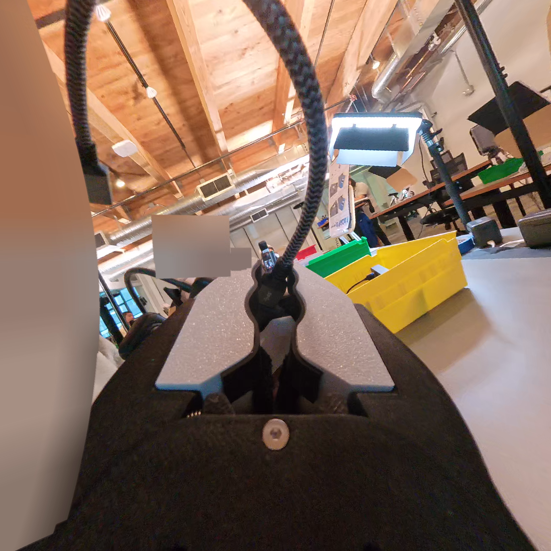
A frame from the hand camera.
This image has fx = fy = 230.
[INFO] camera-to-surface at (107, 66) distance: 236 centimeters.
[INFO] nearest pick (the surface at (206, 57), the surface at (282, 116)): The surface at (206, 57).
[INFO] more distant of the surface at (447, 77) / the surface at (172, 8): The surface at (447, 77).
[INFO] shallower of the surface at (191, 197) and the surface at (544, 126): The surface at (544, 126).
